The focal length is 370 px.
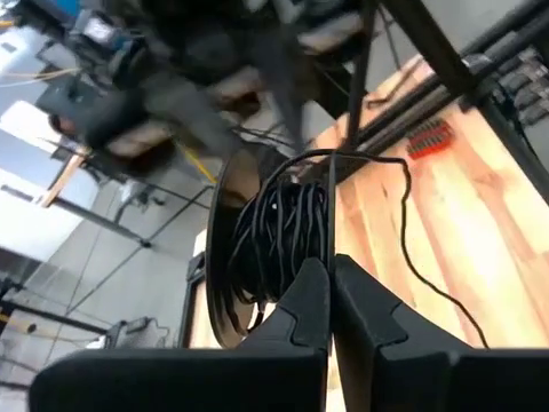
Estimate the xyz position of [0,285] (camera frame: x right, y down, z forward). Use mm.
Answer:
(-1767, 515, 2485)

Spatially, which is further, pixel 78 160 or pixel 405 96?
pixel 78 160

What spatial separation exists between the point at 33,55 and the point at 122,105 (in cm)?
580.4

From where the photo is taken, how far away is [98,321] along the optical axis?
12.325 ft

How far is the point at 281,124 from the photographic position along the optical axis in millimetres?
198

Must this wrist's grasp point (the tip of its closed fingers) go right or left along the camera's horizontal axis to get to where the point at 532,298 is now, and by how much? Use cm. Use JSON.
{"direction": "right", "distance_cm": 24.9}

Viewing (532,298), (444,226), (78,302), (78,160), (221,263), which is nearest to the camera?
(221,263)

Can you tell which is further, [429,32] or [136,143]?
[429,32]

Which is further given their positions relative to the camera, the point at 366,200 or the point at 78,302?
the point at 78,302

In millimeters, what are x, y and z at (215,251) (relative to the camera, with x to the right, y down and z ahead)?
(-20, 16, 129)

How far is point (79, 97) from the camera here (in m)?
4.016

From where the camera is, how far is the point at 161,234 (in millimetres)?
3647

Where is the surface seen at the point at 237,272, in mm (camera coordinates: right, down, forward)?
(-13, 24, 134)

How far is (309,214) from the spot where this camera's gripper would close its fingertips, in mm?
23

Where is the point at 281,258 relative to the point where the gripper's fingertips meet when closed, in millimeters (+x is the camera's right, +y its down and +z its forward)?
(-15, -3, 15)

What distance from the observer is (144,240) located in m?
3.782

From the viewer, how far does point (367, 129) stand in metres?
0.678

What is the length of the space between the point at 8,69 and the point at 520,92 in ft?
19.115

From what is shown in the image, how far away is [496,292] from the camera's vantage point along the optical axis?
15.43 inches

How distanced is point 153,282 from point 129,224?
161.5 centimetres

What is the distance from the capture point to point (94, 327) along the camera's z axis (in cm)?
305.1

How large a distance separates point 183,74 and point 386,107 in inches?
22.04

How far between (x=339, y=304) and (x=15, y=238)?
21.332 feet

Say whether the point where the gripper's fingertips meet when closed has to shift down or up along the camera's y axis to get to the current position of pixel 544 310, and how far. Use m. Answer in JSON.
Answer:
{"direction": "down", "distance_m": 0.084}

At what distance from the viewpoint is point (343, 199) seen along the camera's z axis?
0.668 meters

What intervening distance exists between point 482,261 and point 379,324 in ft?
1.391

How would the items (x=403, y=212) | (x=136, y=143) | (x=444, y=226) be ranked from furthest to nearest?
(x=403, y=212) > (x=444, y=226) > (x=136, y=143)
